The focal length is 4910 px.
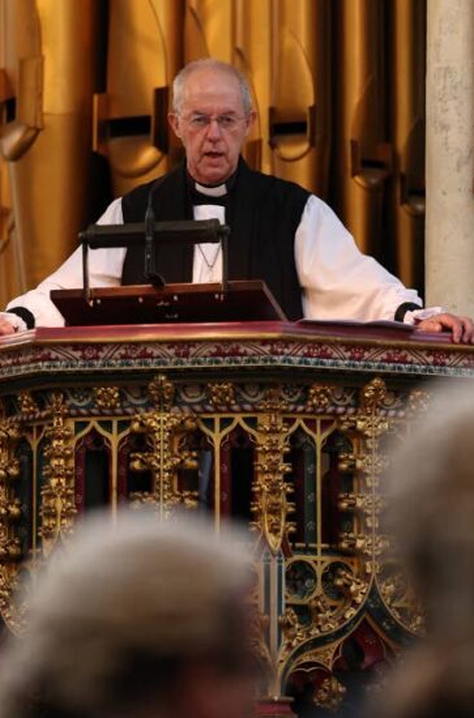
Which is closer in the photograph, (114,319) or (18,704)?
(18,704)

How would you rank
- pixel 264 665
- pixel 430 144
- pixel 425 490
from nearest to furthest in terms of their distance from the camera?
1. pixel 425 490
2. pixel 264 665
3. pixel 430 144

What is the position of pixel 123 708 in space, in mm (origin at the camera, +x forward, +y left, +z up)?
(4198, 97, -298)

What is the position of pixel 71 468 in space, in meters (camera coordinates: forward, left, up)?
(9.22, 0.31, -0.20)

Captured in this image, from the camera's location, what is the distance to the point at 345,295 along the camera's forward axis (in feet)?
37.7

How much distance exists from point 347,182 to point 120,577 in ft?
31.6

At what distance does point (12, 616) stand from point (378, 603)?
70cm

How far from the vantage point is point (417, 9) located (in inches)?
557

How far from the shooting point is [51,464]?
363 inches

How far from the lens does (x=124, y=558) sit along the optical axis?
164 inches

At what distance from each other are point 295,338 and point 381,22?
5064mm

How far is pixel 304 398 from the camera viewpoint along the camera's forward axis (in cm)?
929

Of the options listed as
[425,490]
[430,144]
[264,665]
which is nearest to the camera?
[425,490]

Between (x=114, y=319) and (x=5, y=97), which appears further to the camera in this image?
(x=5, y=97)

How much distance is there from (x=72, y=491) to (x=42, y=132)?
5.12 meters

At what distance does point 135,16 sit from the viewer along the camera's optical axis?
14.2 meters

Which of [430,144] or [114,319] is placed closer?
[114,319]

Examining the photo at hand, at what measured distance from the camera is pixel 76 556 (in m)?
4.24

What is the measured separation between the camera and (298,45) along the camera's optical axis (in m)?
13.8

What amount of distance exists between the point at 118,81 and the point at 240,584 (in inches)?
387

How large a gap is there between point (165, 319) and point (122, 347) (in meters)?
0.30

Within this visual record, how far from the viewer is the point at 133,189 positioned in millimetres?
12417

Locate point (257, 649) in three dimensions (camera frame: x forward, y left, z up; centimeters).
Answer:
(891, -4, -53)
